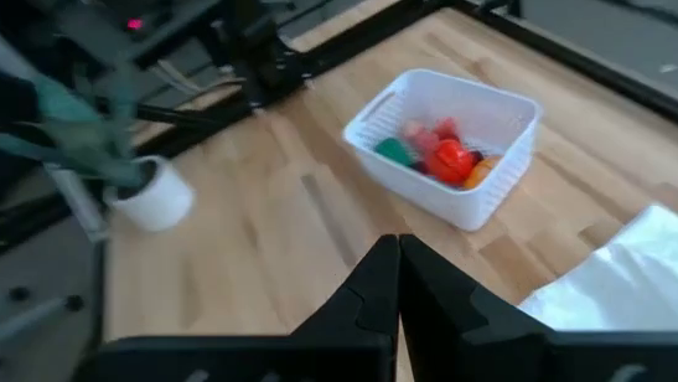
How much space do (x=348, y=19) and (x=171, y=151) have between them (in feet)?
1.492

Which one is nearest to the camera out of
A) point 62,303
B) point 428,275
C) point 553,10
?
point 428,275

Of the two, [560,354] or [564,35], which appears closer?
[560,354]

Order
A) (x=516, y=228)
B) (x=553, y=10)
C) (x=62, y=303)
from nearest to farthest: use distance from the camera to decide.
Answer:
(x=516, y=228) < (x=62, y=303) < (x=553, y=10)

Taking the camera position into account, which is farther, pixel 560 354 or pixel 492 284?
pixel 492 284

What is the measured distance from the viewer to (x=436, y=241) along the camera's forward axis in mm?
457

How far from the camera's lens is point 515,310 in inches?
2.50

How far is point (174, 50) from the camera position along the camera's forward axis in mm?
1067

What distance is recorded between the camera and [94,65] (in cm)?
110.3

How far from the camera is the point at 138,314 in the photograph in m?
0.544

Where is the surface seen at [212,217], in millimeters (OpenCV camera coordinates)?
(-188, 39, 614)

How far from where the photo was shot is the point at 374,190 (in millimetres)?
536

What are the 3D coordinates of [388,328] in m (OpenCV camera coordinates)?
(0.008, 0.020, 0.060)

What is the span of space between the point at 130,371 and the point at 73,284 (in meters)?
2.304

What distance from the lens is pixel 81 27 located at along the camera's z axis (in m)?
1.255

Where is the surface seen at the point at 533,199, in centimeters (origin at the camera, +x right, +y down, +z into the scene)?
(22.3, 0.9, 44.6)

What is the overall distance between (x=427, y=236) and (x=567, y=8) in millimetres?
2274

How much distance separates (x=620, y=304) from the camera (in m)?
0.335

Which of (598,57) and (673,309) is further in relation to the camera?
(598,57)

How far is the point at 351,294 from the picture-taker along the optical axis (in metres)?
0.071

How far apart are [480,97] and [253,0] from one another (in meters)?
0.386

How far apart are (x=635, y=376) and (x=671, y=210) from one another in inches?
18.31

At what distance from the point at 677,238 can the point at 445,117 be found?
28.3 centimetres
